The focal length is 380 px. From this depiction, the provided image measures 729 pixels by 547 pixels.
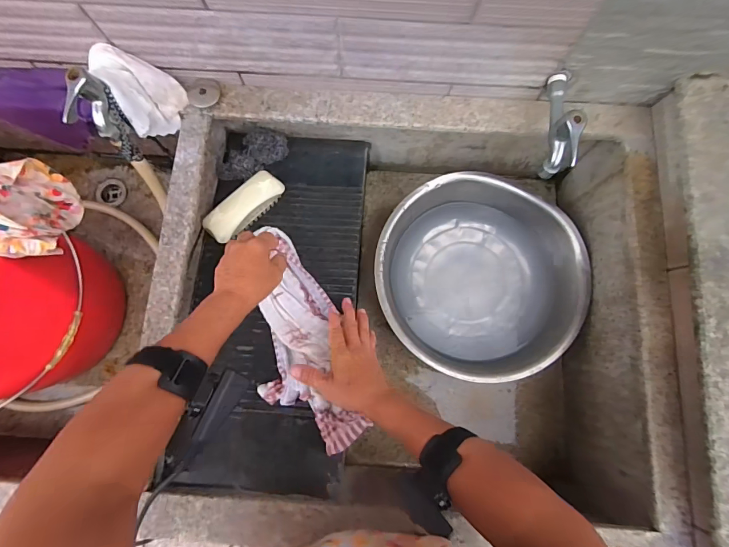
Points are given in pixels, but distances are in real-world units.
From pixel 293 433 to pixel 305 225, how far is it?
1.002 feet

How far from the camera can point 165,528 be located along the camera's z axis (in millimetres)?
444

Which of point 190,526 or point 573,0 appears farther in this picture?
point 190,526

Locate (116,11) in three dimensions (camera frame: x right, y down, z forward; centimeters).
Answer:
(-29.1, -30.6, 44.1)

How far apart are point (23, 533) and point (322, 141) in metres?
0.587

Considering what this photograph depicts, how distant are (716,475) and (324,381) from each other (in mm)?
437

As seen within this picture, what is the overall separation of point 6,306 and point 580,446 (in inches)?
31.93

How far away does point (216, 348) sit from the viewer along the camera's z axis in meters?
0.365

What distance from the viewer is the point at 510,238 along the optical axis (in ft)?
2.256

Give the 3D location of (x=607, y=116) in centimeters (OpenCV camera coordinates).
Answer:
(34.2, -22.1, 53.1)

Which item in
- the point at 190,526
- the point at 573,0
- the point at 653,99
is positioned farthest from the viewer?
the point at 653,99

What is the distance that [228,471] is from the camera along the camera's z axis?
48.7 centimetres

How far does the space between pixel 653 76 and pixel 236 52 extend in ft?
1.758

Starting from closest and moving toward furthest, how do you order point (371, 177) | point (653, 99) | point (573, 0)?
point (573, 0)
point (653, 99)
point (371, 177)

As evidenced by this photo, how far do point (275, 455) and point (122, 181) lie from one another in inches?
24.16

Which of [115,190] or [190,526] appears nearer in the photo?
[190,526]

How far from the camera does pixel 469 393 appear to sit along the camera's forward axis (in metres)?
0.664

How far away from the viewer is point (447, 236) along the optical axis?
708 millimetres

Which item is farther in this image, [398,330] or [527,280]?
[527,280]

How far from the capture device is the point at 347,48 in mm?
470

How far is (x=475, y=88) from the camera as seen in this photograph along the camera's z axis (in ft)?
1.714

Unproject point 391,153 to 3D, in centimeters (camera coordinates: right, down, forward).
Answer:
(4.8, -21.6, 68.1)

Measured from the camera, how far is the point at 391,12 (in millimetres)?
423
